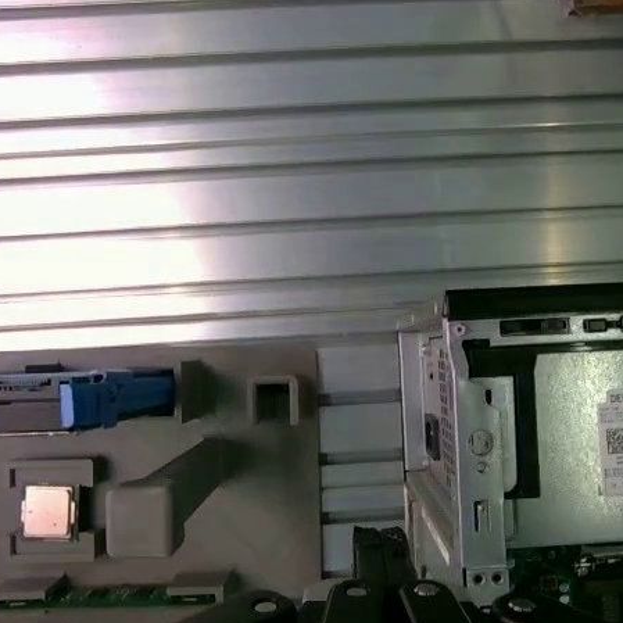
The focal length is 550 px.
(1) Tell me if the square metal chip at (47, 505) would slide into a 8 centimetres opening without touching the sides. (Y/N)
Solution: Y
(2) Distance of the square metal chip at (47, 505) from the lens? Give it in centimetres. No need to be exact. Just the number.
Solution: 35
